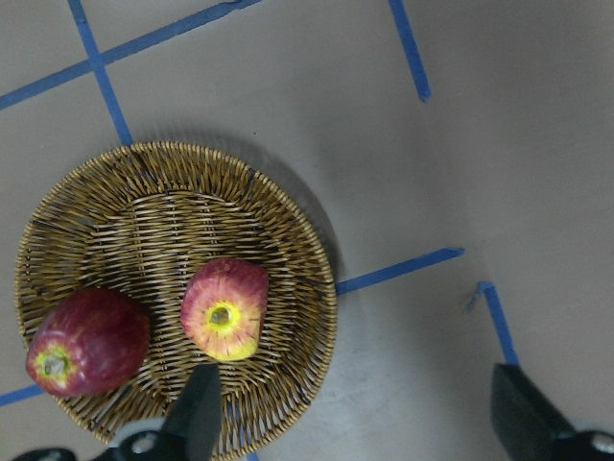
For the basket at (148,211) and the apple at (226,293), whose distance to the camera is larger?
the basket
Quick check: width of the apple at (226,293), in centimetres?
6 centimetres
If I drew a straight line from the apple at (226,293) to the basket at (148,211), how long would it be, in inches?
5 inches
